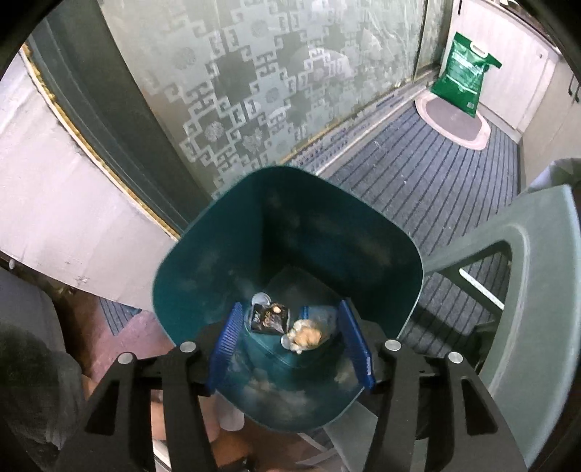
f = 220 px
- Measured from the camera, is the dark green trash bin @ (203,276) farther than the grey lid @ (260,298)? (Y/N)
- N.
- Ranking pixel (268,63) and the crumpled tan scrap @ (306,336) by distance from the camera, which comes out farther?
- The crumpled tan scrap @ (306,336).
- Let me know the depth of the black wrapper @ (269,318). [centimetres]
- ~41.6 cm.
